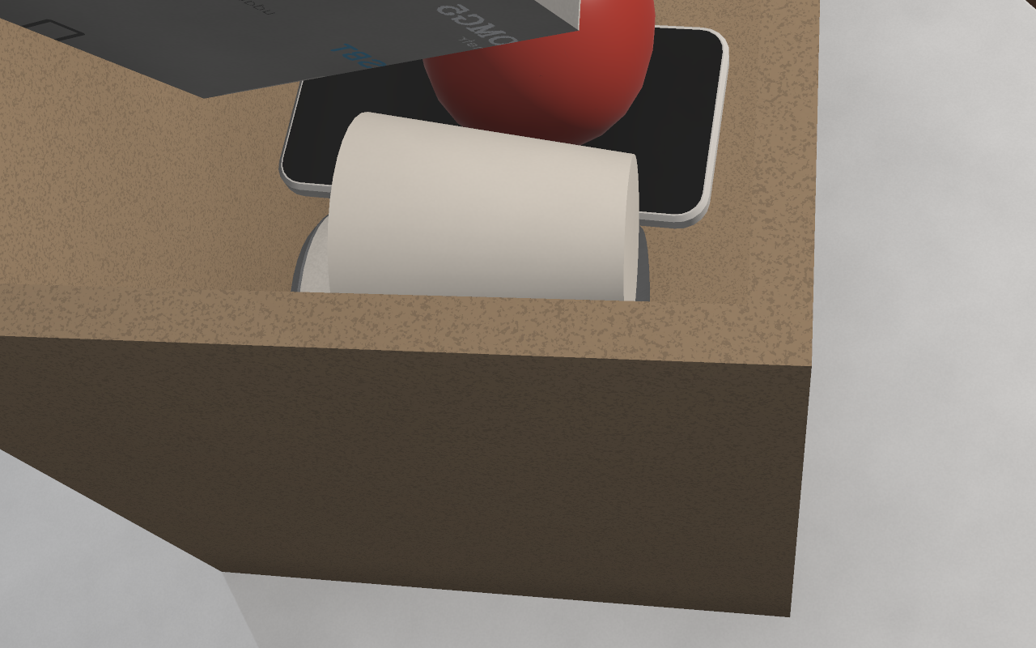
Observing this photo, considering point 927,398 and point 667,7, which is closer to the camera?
point 927,398

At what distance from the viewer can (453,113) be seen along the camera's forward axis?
0.362 metres

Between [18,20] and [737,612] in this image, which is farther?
[737,612]

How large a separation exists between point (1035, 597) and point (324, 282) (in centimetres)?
24.7

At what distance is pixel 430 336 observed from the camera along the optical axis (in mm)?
217

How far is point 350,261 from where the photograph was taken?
319 mm

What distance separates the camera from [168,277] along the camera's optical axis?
375 millimetres

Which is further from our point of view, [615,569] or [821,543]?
[821,543]

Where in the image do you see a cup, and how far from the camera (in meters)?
[480,215], 0.317 meters

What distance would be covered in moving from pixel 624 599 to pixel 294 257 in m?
0.180

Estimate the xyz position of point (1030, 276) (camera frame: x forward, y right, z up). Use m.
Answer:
(0.431, 0.180, 0.017)

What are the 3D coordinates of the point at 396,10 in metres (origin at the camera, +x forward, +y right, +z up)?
(0.267, -0.026, 0.068)

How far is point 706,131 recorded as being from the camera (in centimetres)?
38.8

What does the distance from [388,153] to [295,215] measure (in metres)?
0.153

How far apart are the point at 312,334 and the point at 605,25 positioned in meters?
0.155

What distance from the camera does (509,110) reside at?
346 mm

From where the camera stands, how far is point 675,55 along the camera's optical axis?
40.0 cm

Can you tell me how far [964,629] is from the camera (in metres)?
0.388
